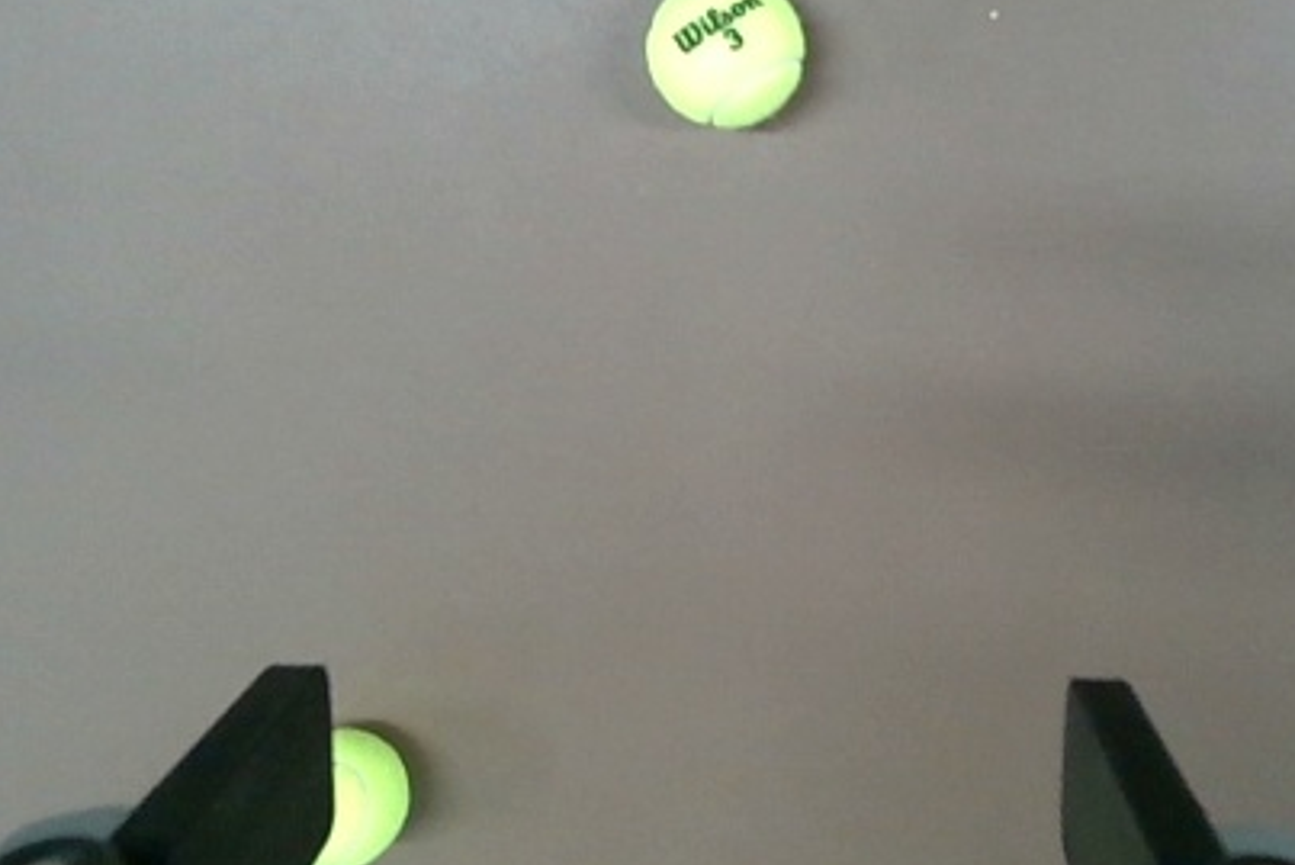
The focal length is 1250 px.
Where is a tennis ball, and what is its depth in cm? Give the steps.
Position in the image: (727, 30)
Edges: (647, 49), (804, 49)
Apparent span = 804 − 647 = 157 px
Real span ≈ 6.7 cm
Depth = focal length × real span / apparent span = 1250 × 6.7 / 157 = 53.3 cm
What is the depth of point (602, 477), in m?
0.619
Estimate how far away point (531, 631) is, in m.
0.634
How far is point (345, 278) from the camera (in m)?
0.609
